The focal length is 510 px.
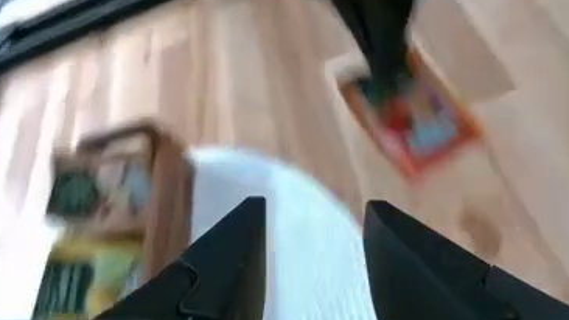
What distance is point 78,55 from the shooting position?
609 millimetres

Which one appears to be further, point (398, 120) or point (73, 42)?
point (73, 42)

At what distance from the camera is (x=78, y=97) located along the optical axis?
55.7cm

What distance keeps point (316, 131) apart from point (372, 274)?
31.1 cm

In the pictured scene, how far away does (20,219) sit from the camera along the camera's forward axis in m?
0.47

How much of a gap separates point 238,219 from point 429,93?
240mm

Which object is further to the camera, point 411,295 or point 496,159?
point 496,159

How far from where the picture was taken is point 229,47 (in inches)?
20.23

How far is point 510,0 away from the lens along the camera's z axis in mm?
415

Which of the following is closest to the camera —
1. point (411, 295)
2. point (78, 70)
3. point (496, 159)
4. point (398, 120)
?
point (411, 295)

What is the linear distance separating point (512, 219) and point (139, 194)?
25.8 centimetres

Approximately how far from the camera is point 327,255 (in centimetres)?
34.1

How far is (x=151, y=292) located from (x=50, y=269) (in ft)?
1.01

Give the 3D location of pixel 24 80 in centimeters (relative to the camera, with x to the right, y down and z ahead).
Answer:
(-32.7, -10.1, 62.2)

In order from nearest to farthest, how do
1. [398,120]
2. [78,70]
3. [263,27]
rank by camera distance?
[398,120]
[263,27]
[78,70]

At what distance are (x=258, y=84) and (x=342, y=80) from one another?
0.08 m

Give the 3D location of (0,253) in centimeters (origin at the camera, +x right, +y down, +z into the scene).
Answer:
(-25.7, 8.5, 45.4)

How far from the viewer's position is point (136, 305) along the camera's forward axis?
6.2 centimetres

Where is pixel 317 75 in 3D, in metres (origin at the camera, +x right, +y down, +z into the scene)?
(0.029, -0.075, 0.445)

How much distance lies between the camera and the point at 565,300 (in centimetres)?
27.8

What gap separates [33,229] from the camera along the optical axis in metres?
0.45

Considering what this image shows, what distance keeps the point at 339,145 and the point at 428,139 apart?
0.11 metres

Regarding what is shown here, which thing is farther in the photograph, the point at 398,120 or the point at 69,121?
the point at 69,121
